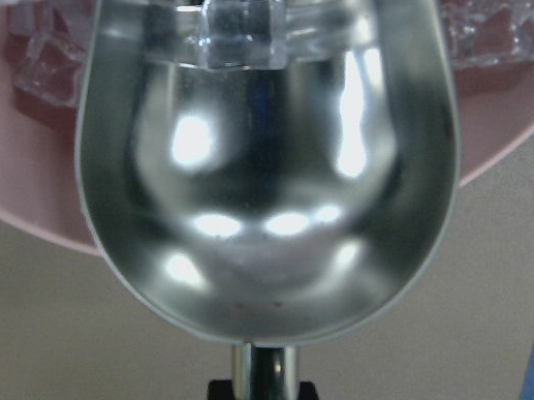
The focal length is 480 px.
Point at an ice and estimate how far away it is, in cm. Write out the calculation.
Location: (242, 32)
Edge pixels: (198, 32), (285, 32)
Size in pixels = 285 − 198 = 87 px
Physical size ≈ 2.3 cm
Distance = focal length × physical size / size in pixels = 480 × 2.3 / 87 = 12.7 cm
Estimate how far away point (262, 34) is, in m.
0.124
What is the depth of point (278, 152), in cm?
12.8
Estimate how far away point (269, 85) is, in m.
0.126
